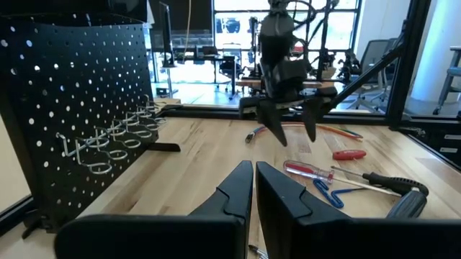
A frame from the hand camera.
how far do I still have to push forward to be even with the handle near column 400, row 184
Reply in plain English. Looking down the gripper's axis, the fingertips are behind the handle near column 400, row 184 by 25.3 cm.
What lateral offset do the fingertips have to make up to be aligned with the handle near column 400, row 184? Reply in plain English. The side-to-side move that centers the gripper on the handle near column 400, row 184 is 28.4 cm right.
